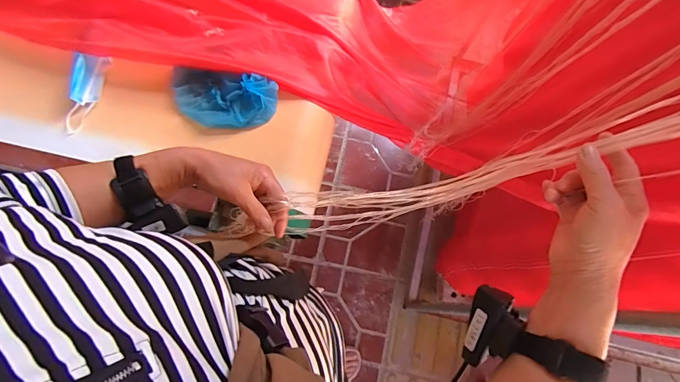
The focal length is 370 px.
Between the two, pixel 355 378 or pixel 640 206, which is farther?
pixel 355 378

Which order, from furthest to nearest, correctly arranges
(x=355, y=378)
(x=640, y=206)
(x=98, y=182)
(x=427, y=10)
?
(x=355, y=378)
(x=427, y=10)
(x=98, y=182)
(x=640, y=206)

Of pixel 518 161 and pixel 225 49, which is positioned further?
pixel 225 49

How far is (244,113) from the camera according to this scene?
2.301 feet

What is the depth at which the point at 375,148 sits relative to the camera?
1.446 m

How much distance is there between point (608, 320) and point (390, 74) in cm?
74.7

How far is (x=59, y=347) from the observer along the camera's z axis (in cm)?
20.0

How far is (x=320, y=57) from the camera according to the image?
75.3 centimetres

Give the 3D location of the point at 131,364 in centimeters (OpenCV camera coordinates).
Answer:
(-12.1, 10.0, 21.7)

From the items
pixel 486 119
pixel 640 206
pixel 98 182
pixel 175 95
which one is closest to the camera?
pixel 640 206

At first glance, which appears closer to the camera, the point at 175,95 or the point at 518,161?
the point at 518,161

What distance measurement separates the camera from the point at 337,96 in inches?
30.27

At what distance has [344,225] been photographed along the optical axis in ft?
1.960

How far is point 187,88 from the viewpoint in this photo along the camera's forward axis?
71.6cm

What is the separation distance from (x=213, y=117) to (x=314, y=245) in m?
0.739

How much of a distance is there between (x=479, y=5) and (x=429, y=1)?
137mm

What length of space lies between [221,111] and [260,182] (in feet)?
1.006

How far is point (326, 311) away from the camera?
18.67 inches

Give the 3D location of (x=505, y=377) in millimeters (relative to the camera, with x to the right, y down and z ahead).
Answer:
(141, 159, 316)

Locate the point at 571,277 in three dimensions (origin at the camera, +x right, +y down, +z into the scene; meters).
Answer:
(0.199, 0.075, 0.320)

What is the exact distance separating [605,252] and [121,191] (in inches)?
18.67

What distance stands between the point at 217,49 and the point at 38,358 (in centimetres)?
64.3

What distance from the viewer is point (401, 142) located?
91.9 centimetres
